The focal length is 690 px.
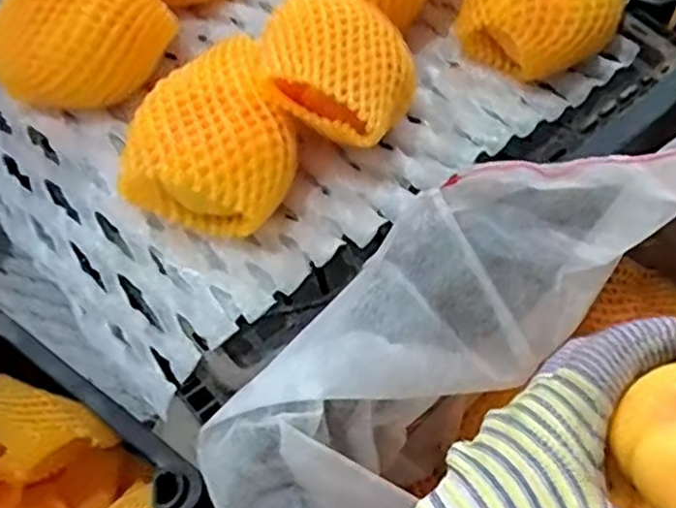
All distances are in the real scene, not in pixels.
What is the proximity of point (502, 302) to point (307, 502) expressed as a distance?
5.00 inches

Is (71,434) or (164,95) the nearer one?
(164,95)

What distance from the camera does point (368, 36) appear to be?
0.393 metres

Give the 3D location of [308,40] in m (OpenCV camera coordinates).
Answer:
(-0.014, -0.112, 0.380)

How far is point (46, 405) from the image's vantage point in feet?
2.053

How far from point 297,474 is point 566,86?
304mm

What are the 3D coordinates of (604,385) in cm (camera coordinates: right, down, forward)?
(8.8, 4.3, 21.8)

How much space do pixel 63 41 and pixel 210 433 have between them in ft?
0.824

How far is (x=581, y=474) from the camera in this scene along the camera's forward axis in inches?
7.96

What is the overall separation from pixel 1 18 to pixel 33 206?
0.370 ft

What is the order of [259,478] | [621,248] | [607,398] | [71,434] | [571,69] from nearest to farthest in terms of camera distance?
[607,398] → [259,478] → [621,248] → [571,69] → [71,434]

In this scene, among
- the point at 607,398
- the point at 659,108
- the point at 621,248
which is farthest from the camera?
the point at 659,108

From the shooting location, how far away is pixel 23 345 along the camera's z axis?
576 millimetres

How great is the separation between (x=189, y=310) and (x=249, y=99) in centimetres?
11.9

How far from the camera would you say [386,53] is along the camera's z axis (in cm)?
39.4

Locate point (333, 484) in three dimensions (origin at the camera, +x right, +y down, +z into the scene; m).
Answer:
(-0.002, 0.096, 0.284)

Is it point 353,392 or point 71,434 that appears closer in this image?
point 353,392

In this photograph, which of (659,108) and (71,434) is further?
(71,434)

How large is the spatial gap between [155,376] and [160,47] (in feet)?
0.691

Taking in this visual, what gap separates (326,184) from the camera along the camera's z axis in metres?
0.415

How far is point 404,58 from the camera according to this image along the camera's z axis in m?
0.404

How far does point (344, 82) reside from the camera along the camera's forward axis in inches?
14.60

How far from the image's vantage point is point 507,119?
42.1cm
